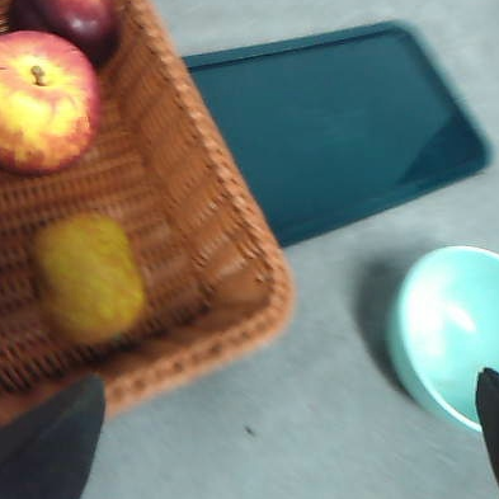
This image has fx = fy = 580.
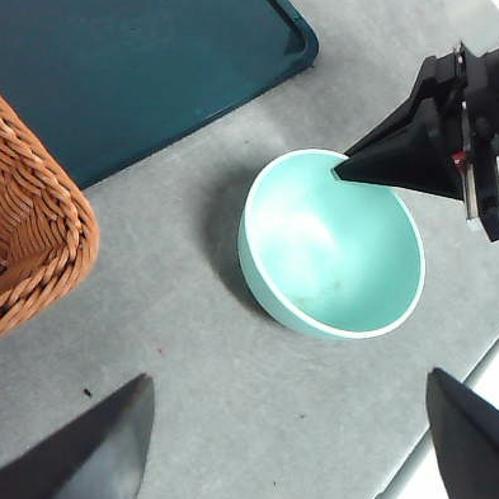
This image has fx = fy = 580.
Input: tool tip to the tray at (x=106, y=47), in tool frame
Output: Left: 0.124 meters, up: 0.062 meters, forward: 0.300 meters.
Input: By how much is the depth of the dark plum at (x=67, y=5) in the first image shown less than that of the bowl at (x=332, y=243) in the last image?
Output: 0.057 meters.
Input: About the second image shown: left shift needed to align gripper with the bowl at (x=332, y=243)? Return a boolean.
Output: False
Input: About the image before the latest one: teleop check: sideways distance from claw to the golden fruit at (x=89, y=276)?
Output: Left: 0.104 meters.
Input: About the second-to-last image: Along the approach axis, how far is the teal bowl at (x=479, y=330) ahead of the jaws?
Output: 0.274 meters.
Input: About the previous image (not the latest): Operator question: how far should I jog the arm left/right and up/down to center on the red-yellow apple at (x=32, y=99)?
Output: Left: 0.135 meters, up: 0.039 meters.
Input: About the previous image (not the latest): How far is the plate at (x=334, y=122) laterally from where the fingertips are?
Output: Right: 0.032 meters.
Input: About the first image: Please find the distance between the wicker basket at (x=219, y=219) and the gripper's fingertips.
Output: 0.230 meters.
